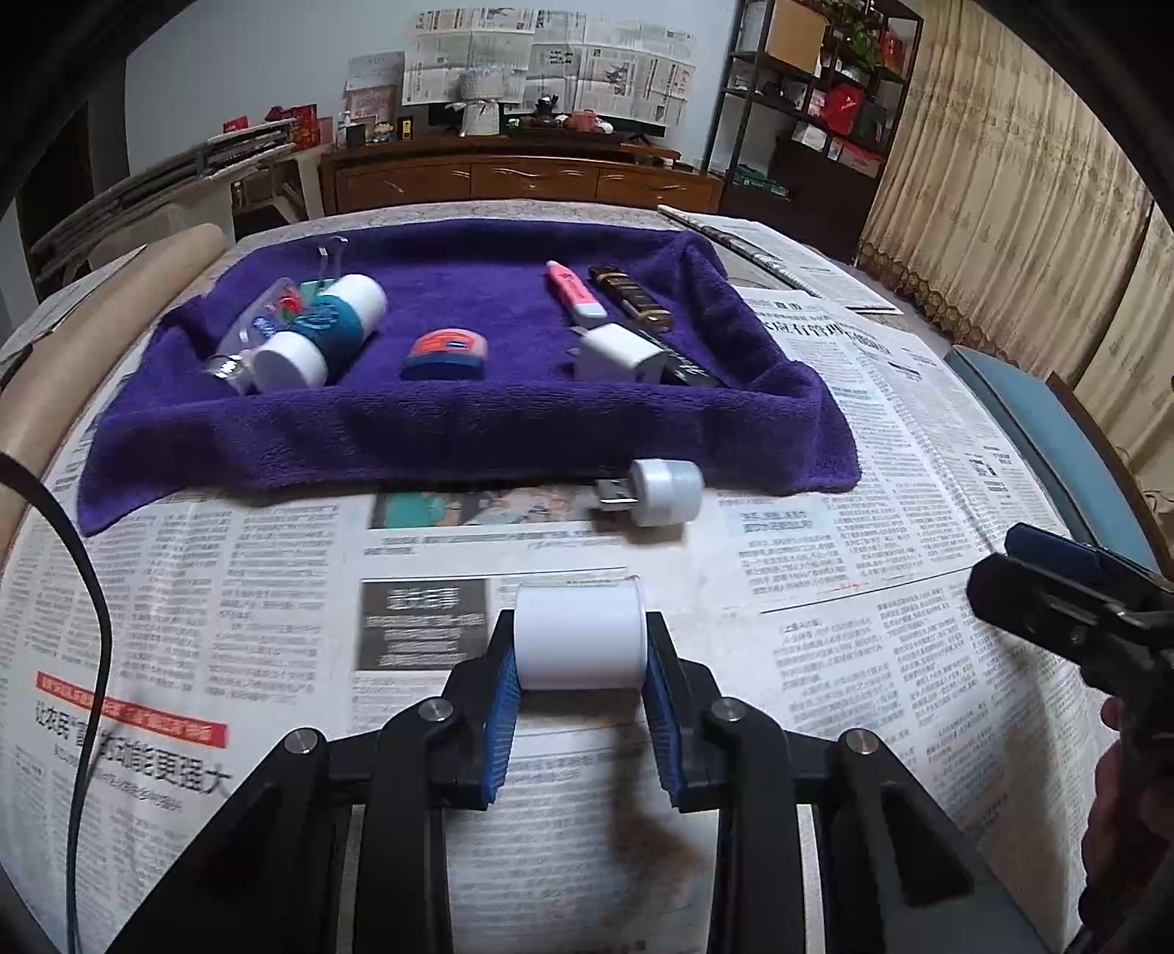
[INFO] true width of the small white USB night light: 2.2 centimetres
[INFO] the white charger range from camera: 17.3 centimetres
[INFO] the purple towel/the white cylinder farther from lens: The purple towel
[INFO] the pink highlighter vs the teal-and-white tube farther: The pink highlighter
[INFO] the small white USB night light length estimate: 3.6 centimetres
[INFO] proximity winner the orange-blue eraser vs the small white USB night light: The small white USB night light
